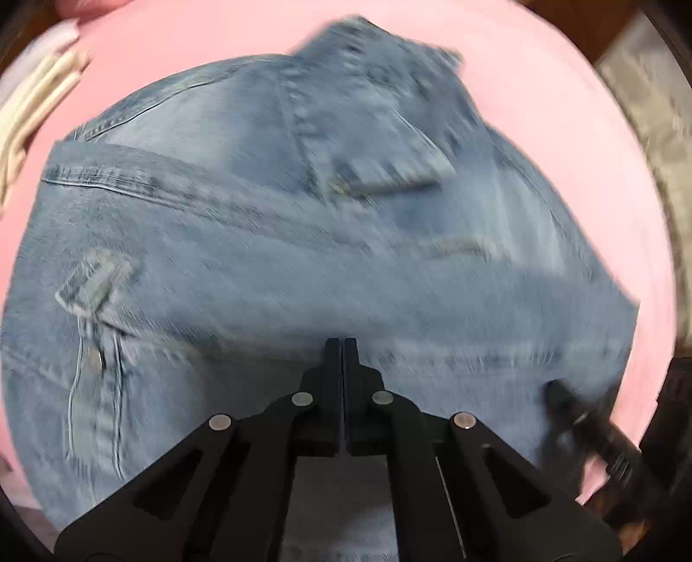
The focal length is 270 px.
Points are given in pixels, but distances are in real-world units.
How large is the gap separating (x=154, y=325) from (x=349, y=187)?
0.431 feet

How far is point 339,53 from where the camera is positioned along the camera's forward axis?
0.154 meters

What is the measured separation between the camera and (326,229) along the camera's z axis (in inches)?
5.54

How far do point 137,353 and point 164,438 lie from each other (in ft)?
0.166

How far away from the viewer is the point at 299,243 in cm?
13.6

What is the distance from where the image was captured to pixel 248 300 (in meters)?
0.127

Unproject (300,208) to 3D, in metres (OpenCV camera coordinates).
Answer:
(-0.023, -0.038, 0.137)

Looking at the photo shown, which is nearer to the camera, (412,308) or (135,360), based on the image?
(135,360)

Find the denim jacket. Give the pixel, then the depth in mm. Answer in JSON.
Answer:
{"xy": [302, 241], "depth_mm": 136}

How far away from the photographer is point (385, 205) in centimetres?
15.4

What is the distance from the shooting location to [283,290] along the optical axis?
0.132 m

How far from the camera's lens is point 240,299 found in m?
0.125

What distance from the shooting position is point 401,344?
14.2 centimetres

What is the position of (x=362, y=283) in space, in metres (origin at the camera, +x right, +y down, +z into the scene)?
(0.011, 0.002, 0.144)

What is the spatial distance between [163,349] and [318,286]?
0.292ft

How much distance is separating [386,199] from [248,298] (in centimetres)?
9.8

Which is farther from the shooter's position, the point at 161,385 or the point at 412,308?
the point at 412,308

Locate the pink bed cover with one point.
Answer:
[540,78]

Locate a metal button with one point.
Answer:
(93, 359)
